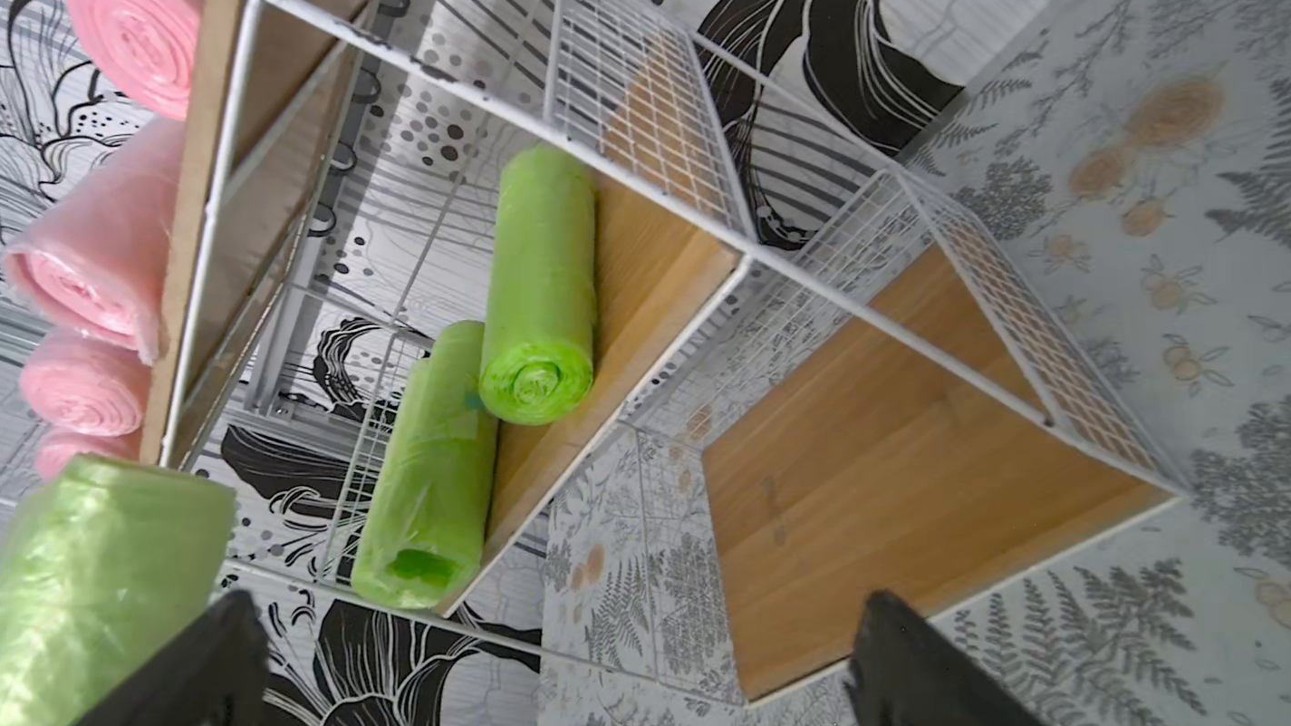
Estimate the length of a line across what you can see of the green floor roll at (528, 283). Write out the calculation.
Real span ≈ 4.5 cm
Opposite edges: (491, 281), (594, 289)
Span in pixels = √((594 − 491)² + (289 − 281)²) = 103 px
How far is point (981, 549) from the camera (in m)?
0.32
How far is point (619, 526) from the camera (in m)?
0.68
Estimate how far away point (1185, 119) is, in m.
0.32
